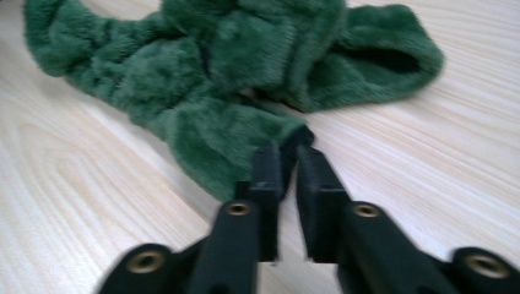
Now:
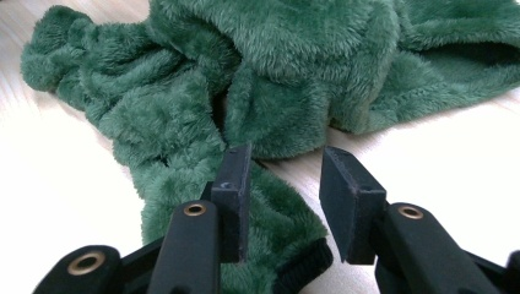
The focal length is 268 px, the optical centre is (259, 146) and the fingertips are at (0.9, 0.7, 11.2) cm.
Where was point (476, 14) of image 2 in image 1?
[388, 27]
